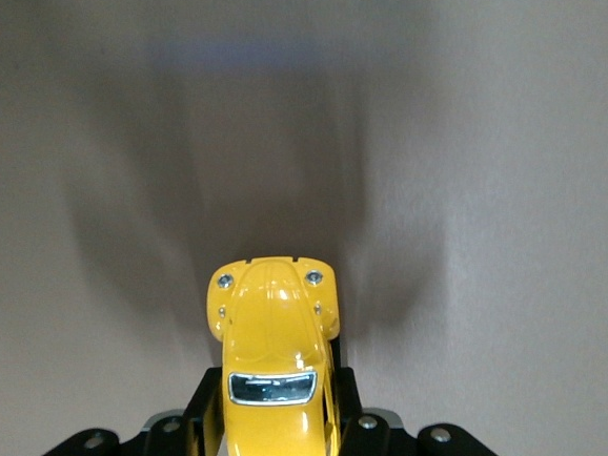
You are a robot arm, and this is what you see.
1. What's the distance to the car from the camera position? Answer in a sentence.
Measured from the camera, the car is 0.128 m away.
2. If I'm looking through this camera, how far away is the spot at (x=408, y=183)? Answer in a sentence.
The camera is separated from the spot at (x=408, y=183) by 0.144 m.
